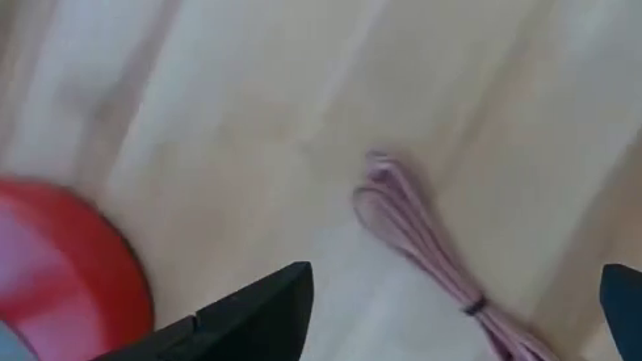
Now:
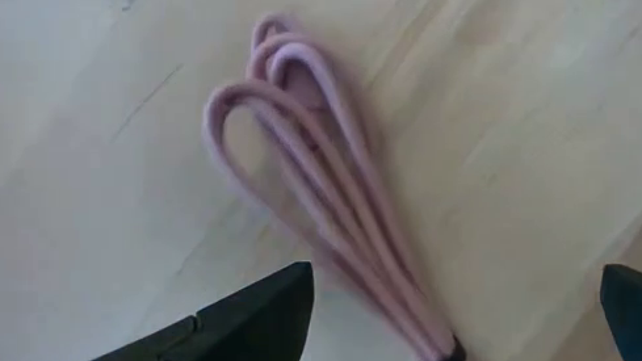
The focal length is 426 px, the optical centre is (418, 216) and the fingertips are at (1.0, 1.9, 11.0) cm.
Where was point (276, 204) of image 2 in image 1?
[383, 237]
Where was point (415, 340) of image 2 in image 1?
[458, 296]
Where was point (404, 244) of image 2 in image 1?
[448, 248]
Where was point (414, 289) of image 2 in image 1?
[456, 272]
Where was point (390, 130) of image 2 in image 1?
[435, 190]
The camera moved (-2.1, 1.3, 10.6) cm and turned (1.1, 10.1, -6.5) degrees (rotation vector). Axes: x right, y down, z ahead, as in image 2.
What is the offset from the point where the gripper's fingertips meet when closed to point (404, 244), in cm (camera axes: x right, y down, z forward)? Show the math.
Match in image 1: (448, 248)
Lens distortion: small
Without the rotation = (448, 248) rotated by (-1.1, -10.1, 6.5) degrees = (369, 255)
Parallax in x = 369 - 404 = -35 px
Pixels from centre = 369 - 418 = -49 px
Depth = (focal length * move right - pixels from centre * move ahead) / parallax = (426 * (-2.1) - (-49) * 10.6) / (-35) = (-894.6 - (-519.4)) / (-35) = -375.2 / (-35) = 10.7 cm
Right of the camera = (x - centre x) * depth / focal length = (404 - 418) * 10.7 / 426 = -0.4 cm
Down from the camera = (y - centre y) * depth / focal length = (244 - 216) * 10.7 / 426 = 0.7 cm
Offset = (right, down, depth) - fingertips = (-0.4, 0.7, 10.7) - (1.0, 1.9, 11.0) = (-1.4, -1.2, -0.3) cm
Is that point where the fingertips would close? maybe
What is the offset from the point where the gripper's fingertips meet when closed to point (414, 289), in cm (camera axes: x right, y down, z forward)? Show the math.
Match in image 1: (456, 272)
Lens distortion: small
Without the rotation = (456, 272) rotated by (-1.1, -10.1, 6.5) degrees = (374, 280)
Parallax in x = 374 - 414 = -40 px
Pixels from centre = 374 - 418 = -44 px
Depth = (focal length * move right - pixels from centre * move ahead) / parallax = (426 * (-2.1) - (-44) * 10.6) / (-40) = (-894.6 - (-466.4)) / (-40) = -428.2 / (-40) = 10.7 cm
Right of the camera = (x - centre x) * depth / focal length = (414 - 418) * 10.7 / 426 = -0.1 cm
Down from the camera = (y - centre y) * depth / focal length = (289 - 216) * 10.7 / 426 = 1.8 cm
Offset = (right, down, depth) - fingertips = (-0.1, 1.8, 10.7) - (1.0, 1.9, 11.0) = (-1.1, -0.1, -0.3) cm
Is that point where the fingertips would close? yes
